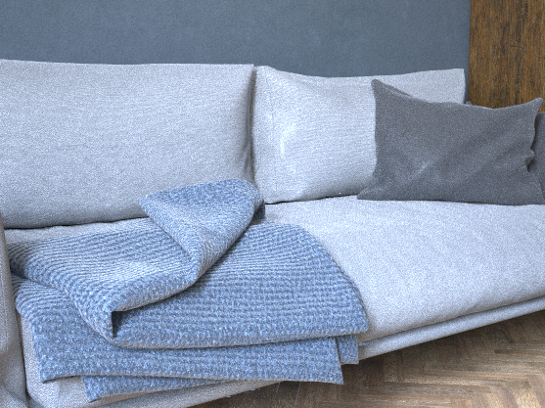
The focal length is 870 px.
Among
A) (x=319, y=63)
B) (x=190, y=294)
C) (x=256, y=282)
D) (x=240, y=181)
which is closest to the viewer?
(x=190, y=294)

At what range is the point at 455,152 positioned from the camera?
7.65ft

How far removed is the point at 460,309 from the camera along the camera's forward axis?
6.24ft

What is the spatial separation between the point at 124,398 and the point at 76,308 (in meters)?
0.18

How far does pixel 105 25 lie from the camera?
2344mm

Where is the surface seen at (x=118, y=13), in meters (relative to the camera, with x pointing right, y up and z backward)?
(-0.42, 0.52, -2.36)

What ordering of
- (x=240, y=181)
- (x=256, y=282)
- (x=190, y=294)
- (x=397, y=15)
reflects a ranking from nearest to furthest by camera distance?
1. (x=190, y=294)
2. (x=256, y=282)
3. (x=240, y=181)
4. (x=397, y=15)

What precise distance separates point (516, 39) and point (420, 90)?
65cm

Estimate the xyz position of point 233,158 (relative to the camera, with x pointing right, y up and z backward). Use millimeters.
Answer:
(-99, 115, -2198)

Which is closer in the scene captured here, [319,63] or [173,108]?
[173,108]

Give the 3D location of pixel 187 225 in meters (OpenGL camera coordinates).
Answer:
(-0.16, -0.04, -1.59)

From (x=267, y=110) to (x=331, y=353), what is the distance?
95cm

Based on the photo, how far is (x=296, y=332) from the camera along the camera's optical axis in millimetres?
1532

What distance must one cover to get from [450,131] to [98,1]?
1.02 metres

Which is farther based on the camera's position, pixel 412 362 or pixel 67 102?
pixel 412 362

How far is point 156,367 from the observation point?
4.49 feet

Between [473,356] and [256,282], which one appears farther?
[473,356]

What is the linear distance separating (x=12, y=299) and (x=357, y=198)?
124cm

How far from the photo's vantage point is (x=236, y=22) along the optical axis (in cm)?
261

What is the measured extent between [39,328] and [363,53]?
1.90m

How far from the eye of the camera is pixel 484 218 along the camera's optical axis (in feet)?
7.17

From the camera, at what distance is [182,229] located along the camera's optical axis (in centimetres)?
158

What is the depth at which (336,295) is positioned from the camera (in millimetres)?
1630
